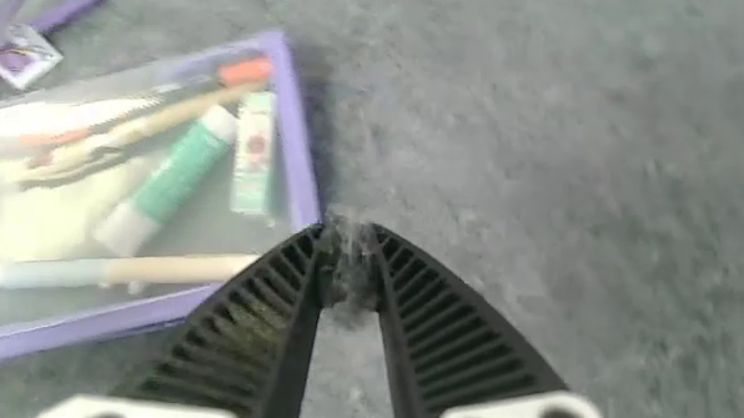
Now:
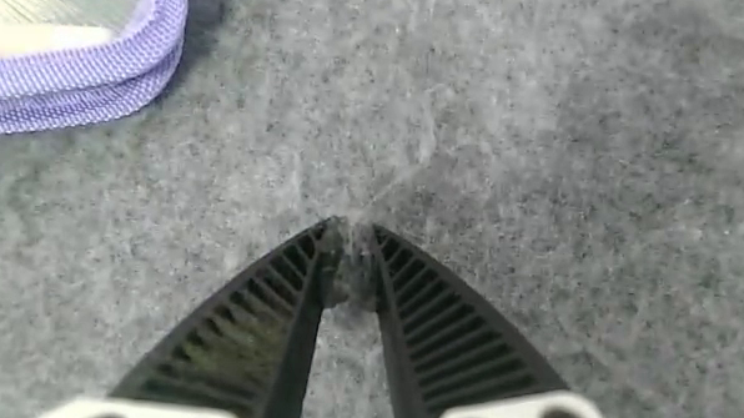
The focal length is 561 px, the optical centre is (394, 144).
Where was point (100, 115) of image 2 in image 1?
hidden
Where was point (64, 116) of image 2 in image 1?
hidden
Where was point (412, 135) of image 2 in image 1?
hidden
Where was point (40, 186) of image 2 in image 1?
hidden
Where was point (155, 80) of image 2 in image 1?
hidden
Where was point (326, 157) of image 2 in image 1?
hidden
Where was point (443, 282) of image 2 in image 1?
on the gripper
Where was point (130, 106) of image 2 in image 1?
hidden
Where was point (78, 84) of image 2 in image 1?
hidden
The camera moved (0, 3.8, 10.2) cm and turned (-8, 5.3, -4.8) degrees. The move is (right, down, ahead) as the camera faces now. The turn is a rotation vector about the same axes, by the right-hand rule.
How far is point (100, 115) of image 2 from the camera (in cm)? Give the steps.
Same point in image 1: hidden, so can't triangulate
Depth by eye ≈ 15.6 cm
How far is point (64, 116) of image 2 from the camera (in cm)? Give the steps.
Same point in image 1: hidden, so can't triangulate
Depth by eye ≈ 15.5 cm
